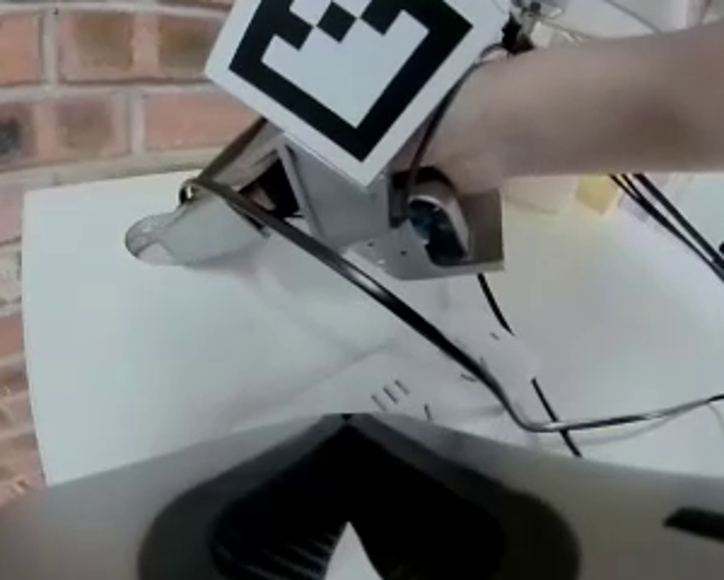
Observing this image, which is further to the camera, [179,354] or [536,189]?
[536,189]

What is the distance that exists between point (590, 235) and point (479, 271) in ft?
1.117

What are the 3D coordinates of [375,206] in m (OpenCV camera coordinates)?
(0.005, -0.029, 0.124)

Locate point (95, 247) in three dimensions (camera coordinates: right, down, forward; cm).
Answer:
(-15.9, -2.1, 18.5)

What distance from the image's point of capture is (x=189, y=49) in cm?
21.5

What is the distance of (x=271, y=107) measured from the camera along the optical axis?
0.318ft

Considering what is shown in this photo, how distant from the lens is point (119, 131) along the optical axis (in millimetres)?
222

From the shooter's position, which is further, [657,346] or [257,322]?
[657,346]

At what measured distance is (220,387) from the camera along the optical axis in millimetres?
154

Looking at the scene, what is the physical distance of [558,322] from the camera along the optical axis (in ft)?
0.860

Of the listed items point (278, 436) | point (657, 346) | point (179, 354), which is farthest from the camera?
point (657, 346)

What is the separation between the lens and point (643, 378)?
0.239 metres

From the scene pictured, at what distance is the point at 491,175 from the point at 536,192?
31.5 cm

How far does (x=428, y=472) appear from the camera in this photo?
77mm

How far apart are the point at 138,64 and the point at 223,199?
6.40 inches

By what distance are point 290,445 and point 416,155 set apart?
0.104 metres

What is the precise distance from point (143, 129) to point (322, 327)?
0.678 feet

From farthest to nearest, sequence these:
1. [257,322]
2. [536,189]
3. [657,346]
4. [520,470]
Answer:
[536,189] > [657,346] > [257,322] > [520,470]

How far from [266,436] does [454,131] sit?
0.399 ft

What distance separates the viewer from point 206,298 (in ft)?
0.618

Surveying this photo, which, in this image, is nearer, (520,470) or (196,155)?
(520,470)

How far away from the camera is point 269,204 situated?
15.3 cm

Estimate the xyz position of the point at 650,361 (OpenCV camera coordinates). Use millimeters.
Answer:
(231, 64, 256)
